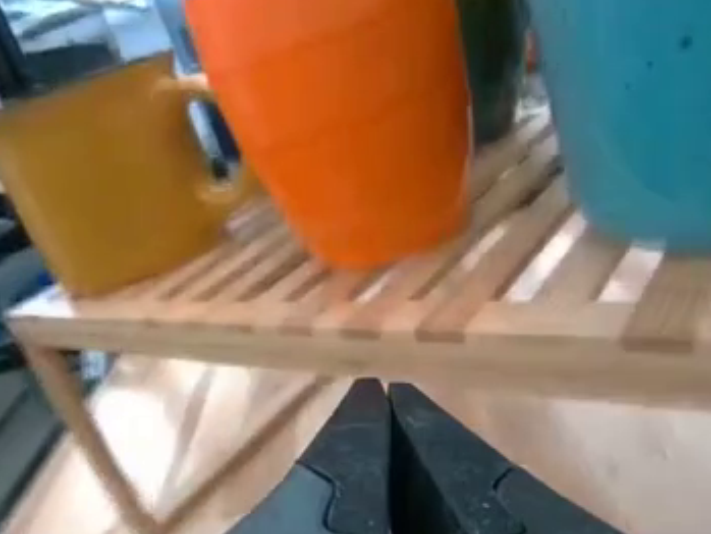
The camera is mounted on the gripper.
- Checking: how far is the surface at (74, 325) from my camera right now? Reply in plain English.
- Maybe 12.6 in.
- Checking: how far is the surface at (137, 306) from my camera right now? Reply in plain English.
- Maybe 11.8 in.
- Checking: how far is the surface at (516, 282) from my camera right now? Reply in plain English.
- Maybe 7.6 in.
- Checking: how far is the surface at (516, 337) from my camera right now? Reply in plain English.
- Maybe 6.7 in.
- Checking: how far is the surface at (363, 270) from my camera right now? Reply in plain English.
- Maybe 9.7 in.
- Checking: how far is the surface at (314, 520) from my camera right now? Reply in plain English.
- Maybe 2.4 in.
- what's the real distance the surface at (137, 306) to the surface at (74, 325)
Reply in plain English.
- I'd say 1.8 in.
